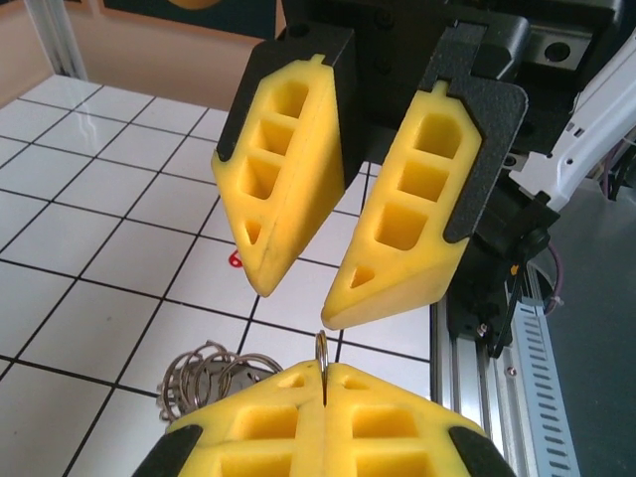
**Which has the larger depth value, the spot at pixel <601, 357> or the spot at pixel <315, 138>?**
It's the spot at pixel <601, 357>.

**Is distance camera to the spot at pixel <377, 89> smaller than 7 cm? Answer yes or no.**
no

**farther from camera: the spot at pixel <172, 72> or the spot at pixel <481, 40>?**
I'd go with the spot at pixel <172, 72>.

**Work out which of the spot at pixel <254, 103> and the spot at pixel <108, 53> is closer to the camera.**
It looks like the spot at pixel <254, 103> is nearer.

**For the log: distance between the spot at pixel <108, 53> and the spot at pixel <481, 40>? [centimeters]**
~83.4 cm

